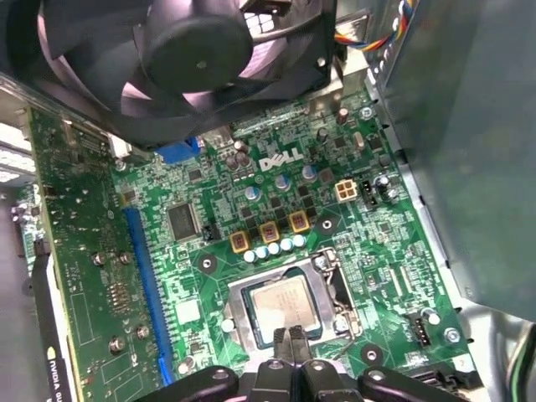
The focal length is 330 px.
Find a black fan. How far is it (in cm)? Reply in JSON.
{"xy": [161, 71], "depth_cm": 10.9}
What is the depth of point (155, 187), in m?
0.21
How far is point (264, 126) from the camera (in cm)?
20.9
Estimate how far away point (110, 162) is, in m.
0.20
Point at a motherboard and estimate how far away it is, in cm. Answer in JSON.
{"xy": [287, 226], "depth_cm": 19.5}
